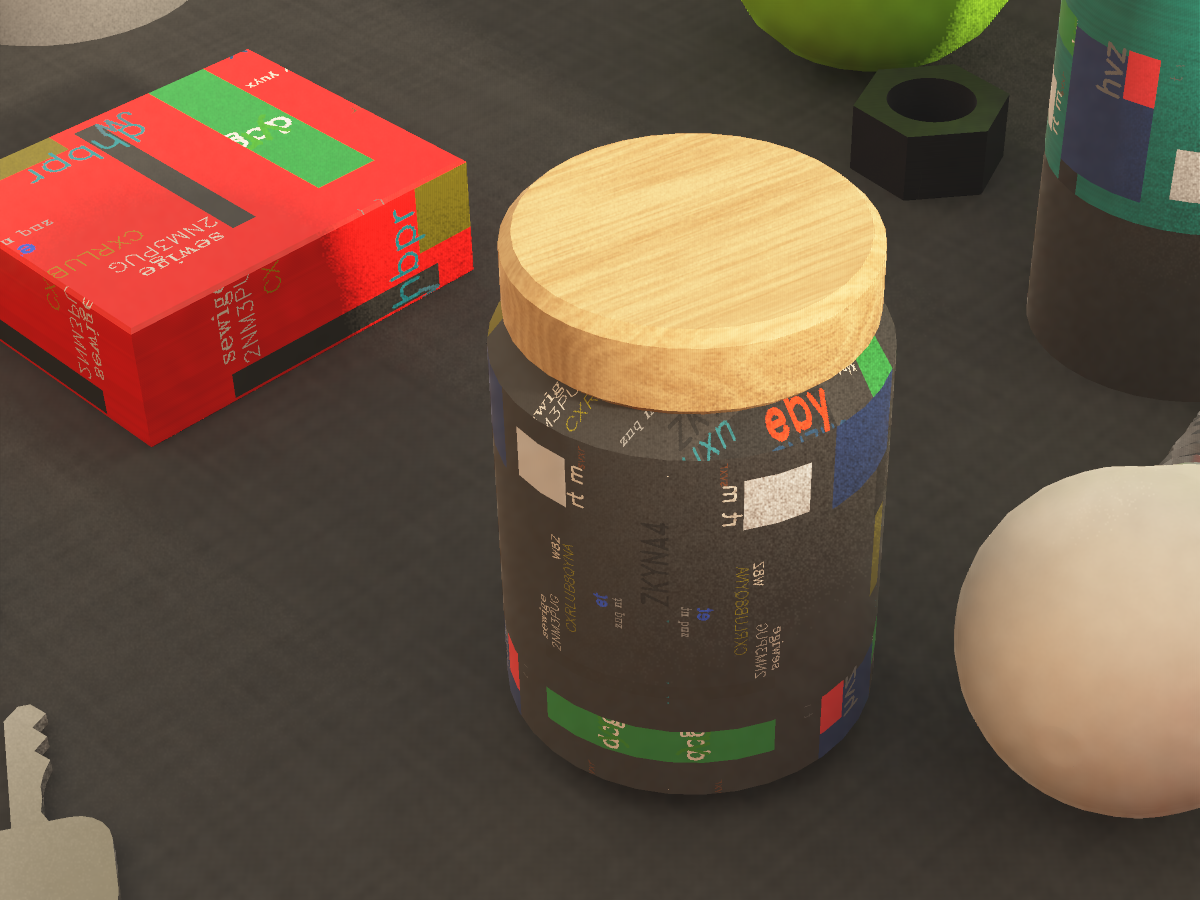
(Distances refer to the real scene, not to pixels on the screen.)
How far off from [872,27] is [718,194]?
20.6 centimetres

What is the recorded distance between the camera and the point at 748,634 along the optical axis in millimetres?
346

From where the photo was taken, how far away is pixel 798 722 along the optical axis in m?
0.36

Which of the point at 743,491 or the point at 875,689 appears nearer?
the point at 743,491

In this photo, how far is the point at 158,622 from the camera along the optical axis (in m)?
0.41

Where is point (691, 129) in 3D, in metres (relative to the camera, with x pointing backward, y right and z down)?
(-0.548, 0.022, -0.078)

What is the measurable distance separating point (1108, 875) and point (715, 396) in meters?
0.11

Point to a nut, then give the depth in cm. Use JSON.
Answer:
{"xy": [929, 131], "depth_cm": 51.1}

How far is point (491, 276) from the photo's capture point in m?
0.50

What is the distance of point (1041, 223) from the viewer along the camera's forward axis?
464 mm

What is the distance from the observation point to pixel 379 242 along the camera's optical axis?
1.554 feet

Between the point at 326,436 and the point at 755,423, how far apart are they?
150 mm

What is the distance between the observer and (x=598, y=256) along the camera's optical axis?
0.33 m

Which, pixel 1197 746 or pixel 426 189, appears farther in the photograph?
pixel 426 189

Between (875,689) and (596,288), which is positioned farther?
(875,689)

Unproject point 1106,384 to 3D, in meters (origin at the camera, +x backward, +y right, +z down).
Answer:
(-0.461, 0.104, -0.013)

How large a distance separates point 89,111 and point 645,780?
275 millimetres

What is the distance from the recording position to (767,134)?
0.55m
